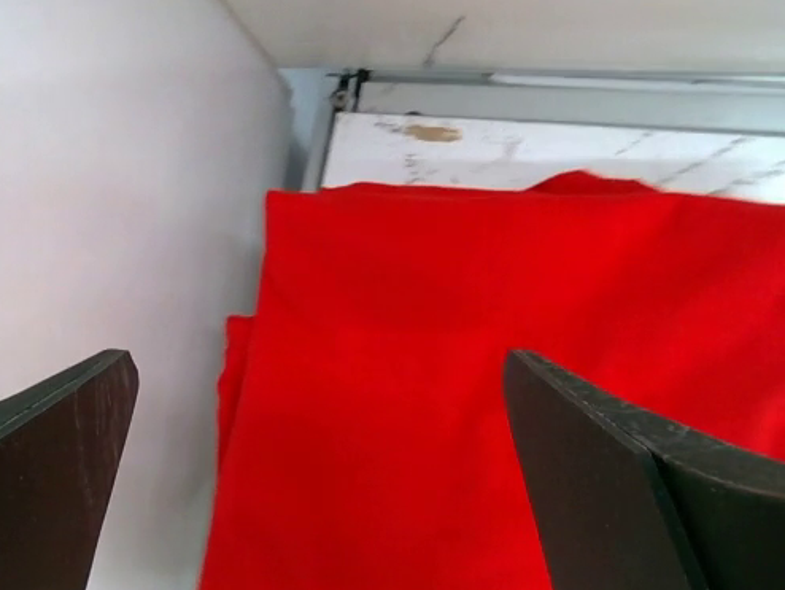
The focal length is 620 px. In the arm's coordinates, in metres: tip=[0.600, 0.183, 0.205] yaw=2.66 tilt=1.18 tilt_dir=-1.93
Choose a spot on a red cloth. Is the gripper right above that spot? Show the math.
Red cloth: at (372, 541)
Where the gripper would land: (414, 411)
Error right in the picture ≈ -0.022 m
Error up in the picture ≈ -0.055 m
Picture right, in the arm's axes = (cos(yaw), sin(yaw)) = (cos(2.66), sin(2.66)) = (-0.886, 0.463)
Picture up, in the arm's axes = (-sin(yaw), cos(yaw)) = (-0.463, -0.886)
Move = error right · picture right + error up · picture up = -0.022 · (-0.886, 0.463) + (-0.055) · (-0.463, -0.886) = (0.045, 0.039) m
Target = tip + move = (0.600, 0.183) + (0.045, 0.039) = (0.645, 0.222) m
Distance to move = √(0.045² + 0.039²) = 0.060 m
Lined up (within 0.02 m)? 0.060 ≥ 0.02, so no
